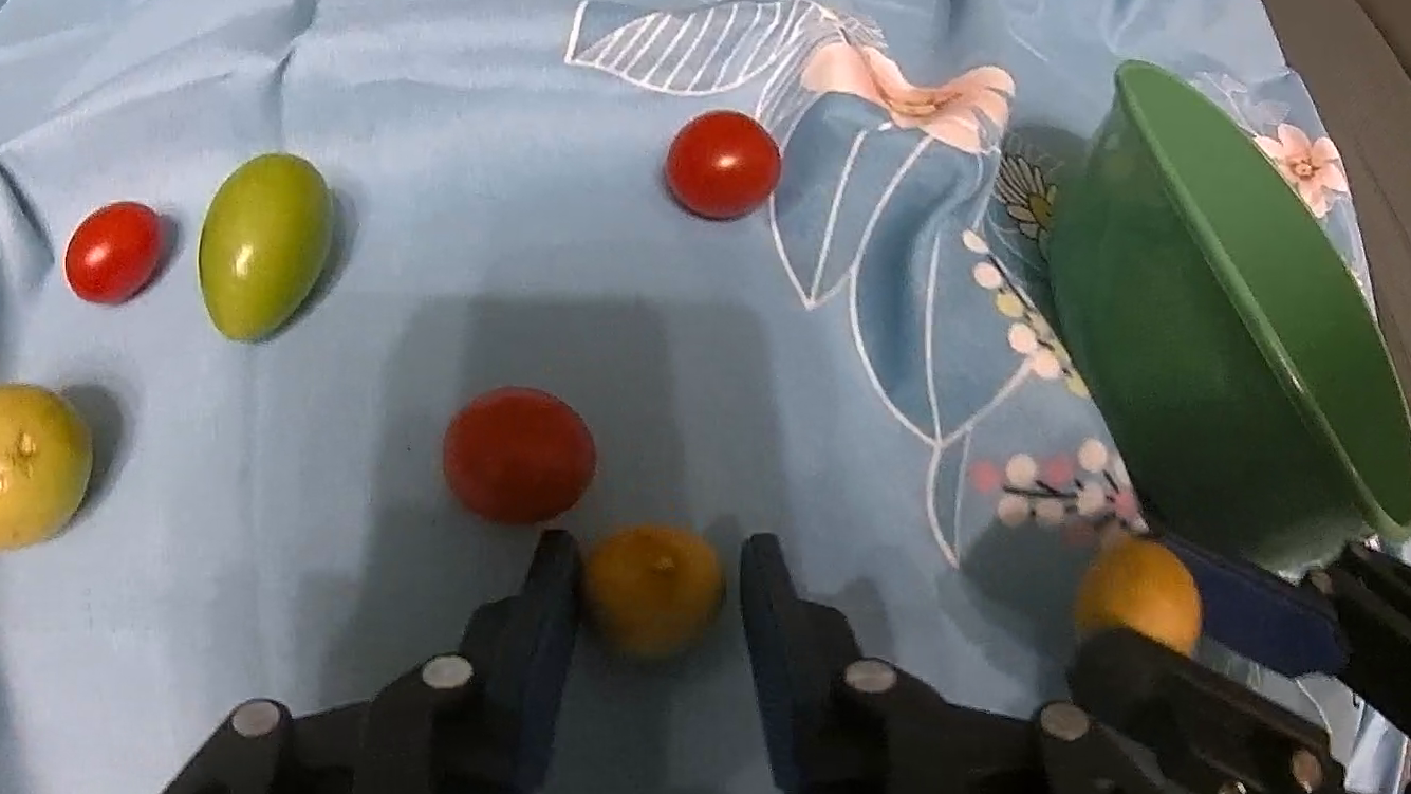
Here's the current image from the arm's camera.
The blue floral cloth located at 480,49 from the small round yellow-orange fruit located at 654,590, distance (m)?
about 0.15 m
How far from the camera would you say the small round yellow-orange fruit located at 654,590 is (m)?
about 0.11 m
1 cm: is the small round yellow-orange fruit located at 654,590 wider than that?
yep
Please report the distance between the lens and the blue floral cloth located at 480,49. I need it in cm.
about 16 cm
